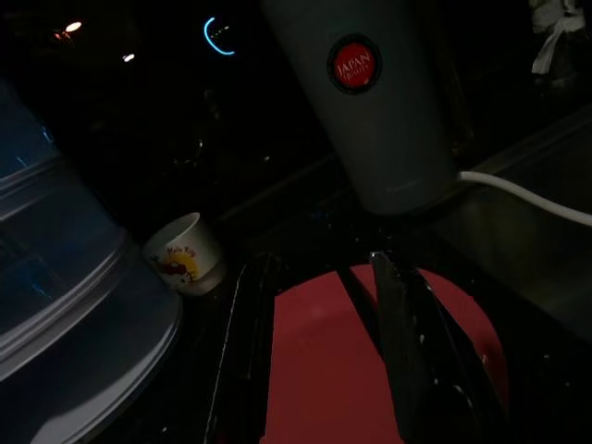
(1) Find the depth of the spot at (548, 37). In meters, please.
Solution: about 0.434 m
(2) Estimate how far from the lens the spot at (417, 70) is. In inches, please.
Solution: about 13.3 in
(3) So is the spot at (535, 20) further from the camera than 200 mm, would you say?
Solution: yes
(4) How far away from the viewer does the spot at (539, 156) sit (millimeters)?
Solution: about 414 mm
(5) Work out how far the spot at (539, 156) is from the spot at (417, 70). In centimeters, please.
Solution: about 18.9 cm
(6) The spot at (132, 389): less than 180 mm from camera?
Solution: no
